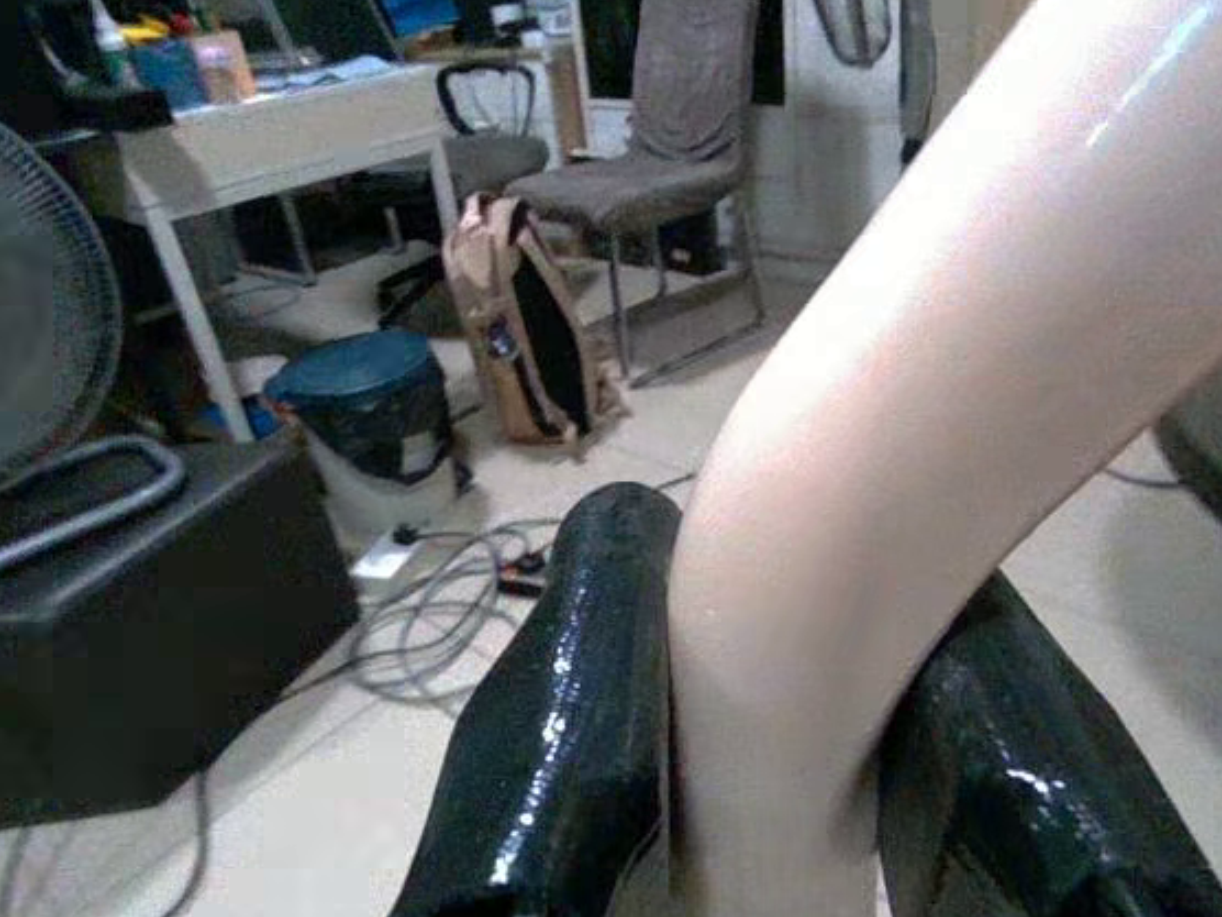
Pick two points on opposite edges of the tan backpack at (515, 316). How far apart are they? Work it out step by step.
Actual span ≈ 43.6 cm
Endpoints: (466, 209), (575, 445)
Span in the image = √((575 − 466)² + (445 − 209)²) = 260 px
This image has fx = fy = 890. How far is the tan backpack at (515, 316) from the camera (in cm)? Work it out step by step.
Distance = focal length × actual span / span in the image = 890 × 43.6 / 260 = 149.2 cm
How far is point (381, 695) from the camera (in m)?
1.139
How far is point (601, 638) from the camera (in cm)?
6.3
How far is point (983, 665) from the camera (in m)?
0.063
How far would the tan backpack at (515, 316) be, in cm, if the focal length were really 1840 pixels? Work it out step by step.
Distance = focal length × actual span / span in the image = 1840 × 43.6 / 260 = 308.6 cm
